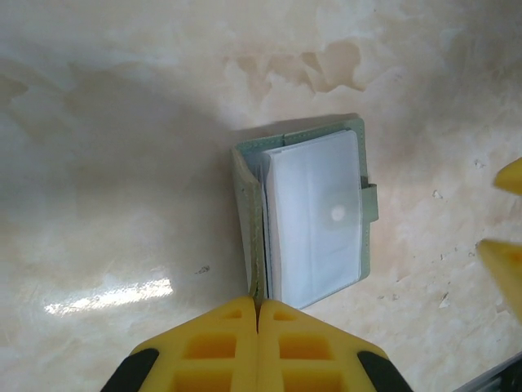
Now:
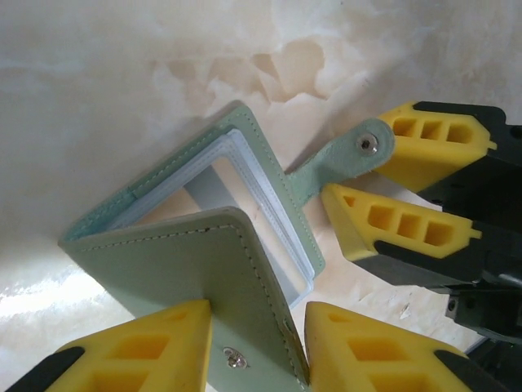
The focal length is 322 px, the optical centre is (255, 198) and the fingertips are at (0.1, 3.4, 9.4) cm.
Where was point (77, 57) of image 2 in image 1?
[173, 53]
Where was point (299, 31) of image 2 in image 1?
[339, 34]
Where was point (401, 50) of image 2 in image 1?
[430, 49]
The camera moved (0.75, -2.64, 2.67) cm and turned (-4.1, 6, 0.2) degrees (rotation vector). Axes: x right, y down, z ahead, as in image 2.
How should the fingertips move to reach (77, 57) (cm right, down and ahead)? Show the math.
Match in image 1: (173, 53)
Lens distortion: small
Without the rotation = (173, 53) rotated by (4.1, -6, -0.2) degrees = (132, 19)
Parallax in x = 132 - 77 = 55 px
Pixels from centre = 132 - 255 = -123 px
Depth = (focal length × move right - pixels from centre × move ahead) / parallax = (322 × 0.75 - (-123) × 2.67) / 55 = (241.5 - (-328.41)) / 55 = 569.91 / 55 = 10.4 cm
Right of the camera = (x - centre x) × depth / focal length = (77 - 255) × 10.4 / 322 = -5.7 cm
Down from the camera = (y - centre y) × depth / focal length = (57 - 198) × 10.4 / 322 = -4.6 cm
From the fingertips = (right, down, depth) - fingertips = (-5.7, -4.6, 10.4) - (0.1, 3.4, 9.4) = (-5.8, -8.0, 1.0) cm
Between the fingers? no
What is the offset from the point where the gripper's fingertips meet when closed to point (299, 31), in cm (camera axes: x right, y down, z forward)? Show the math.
Match in image 1: (339, 34)
Lens distortion: small
Without the rotation = (339, 34) rotated by (4.1, -6, -0.2) degrees = (306, 8)
Parallax in y = 8 - 31 = -23 px
Pixels from centre = 8 - 198 = -190 px
Depth = (focal length × move down - pixels from centre × move ahead) / parallax = (322 × (-2.64) - (-190) × 2.67) / (-23) = (-850.08 - (-507.3)) / (-23) = -342.78 / (-23) = 14.9 cm
Right of the camera = (x - centre x) × depth / focal length = (299 - 255) × 14.9 / 322 = 2.0 cm
Down from the camera = (y - centre y) × depth / focal length = (31 - 198) × 14.9 / 322 = -7.7 cm
From the fingertips = (right, down, depth) - fingertips = (2.0, -7.7, 14.9) - (0.1, 3.4, 9.4) = (1.9, -11.1, 5.5) cm
Between the fingers? no
